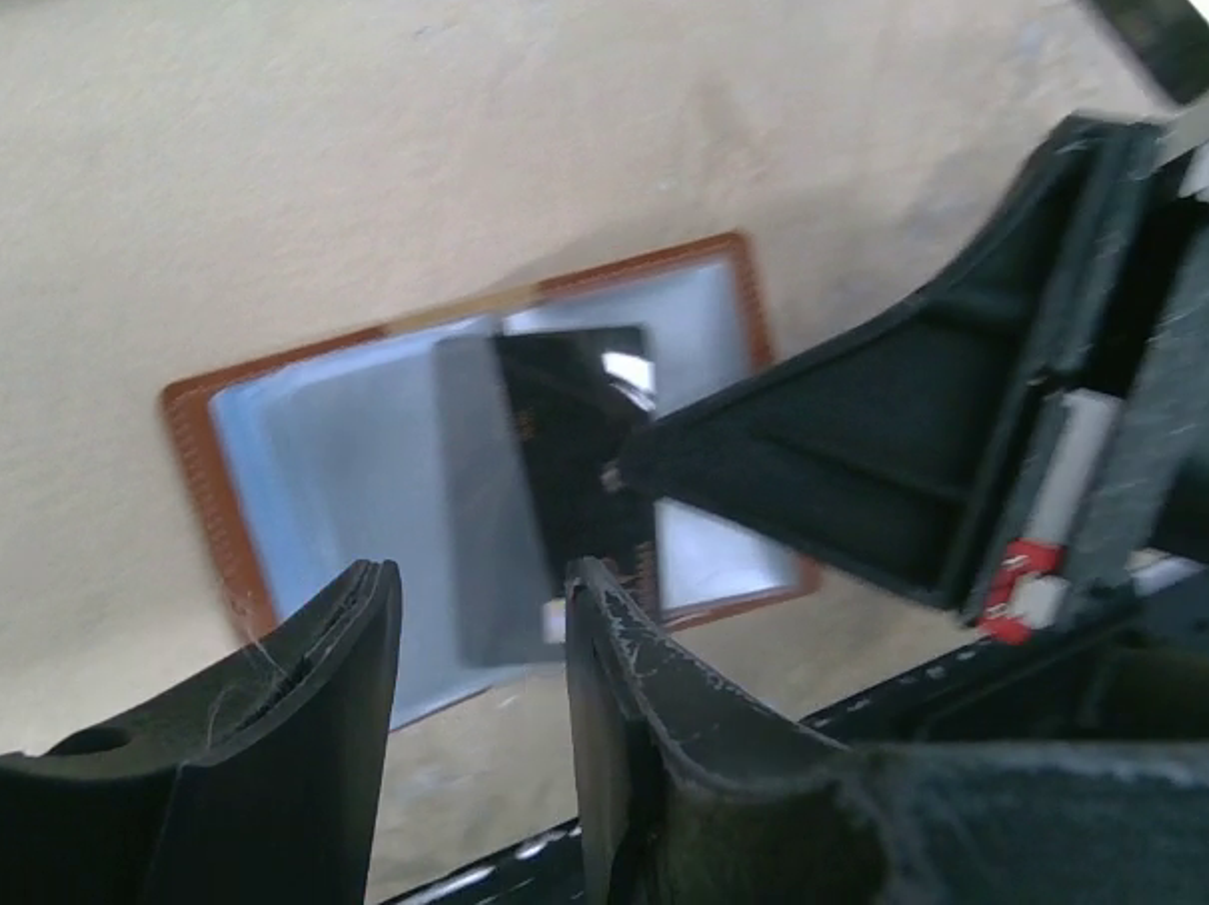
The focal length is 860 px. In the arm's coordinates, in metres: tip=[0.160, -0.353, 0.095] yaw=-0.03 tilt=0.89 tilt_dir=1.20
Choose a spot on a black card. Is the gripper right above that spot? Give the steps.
Black card: at (578, 374)
Where the gripper would land: (379, 528)
Gap right in the image ≈ 0.046 m
Gap up in the image ≈ 0.039 m
Image right, in the arm's axes = (cos(yaw), sin(yaw)) = (cos(-0.03), sin(-0.03)) = (1.000, -0.030)
Image up, in the arm's axes = (-sin(yaw), cos(yaw)) = (0.030, 1.000)
Move = gap right * image right + gap up * image up = 0.046 * (1.000, -0.030) + 0.039 * (0.030, 1.000) = (0.047, 0.038) m
New position = tip + move = (0.160, -0.353) + (0.047, 0.038) = (0.207, -0.315) m
Length of the move = sqrt(0.047^2 + 0.038^2) = 0.060 m
Lined up (within 0.02 m)? 0.060 >= 0.02, so no
